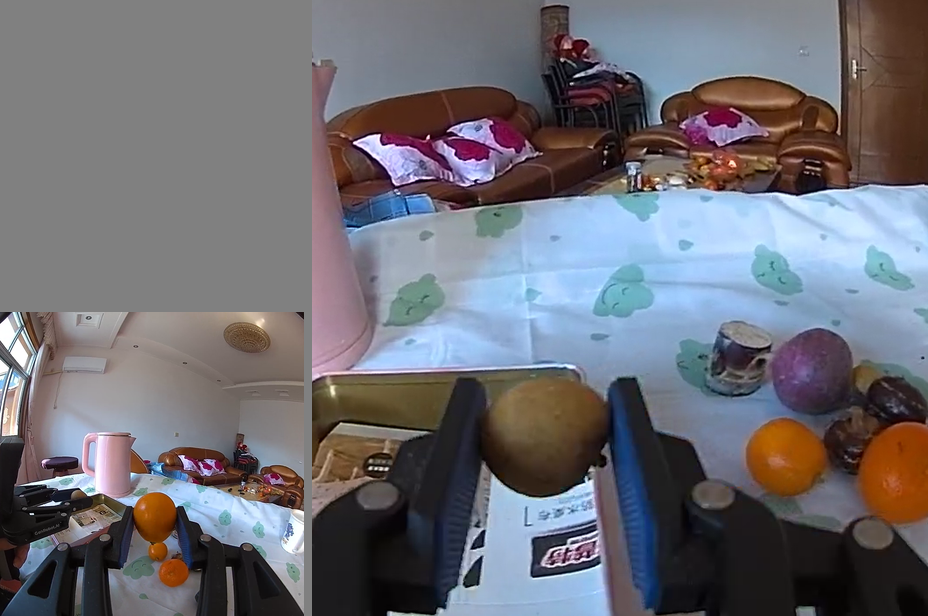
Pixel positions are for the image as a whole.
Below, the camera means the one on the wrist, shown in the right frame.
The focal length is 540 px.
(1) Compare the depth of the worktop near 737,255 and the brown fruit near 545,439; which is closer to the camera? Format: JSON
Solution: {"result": "brown fruit"}
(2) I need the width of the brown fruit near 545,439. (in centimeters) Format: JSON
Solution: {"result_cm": 2.4}
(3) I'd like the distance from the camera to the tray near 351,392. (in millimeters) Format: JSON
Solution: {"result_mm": 275}
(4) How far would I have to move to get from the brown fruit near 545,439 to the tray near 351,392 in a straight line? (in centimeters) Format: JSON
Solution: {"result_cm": 20.9}
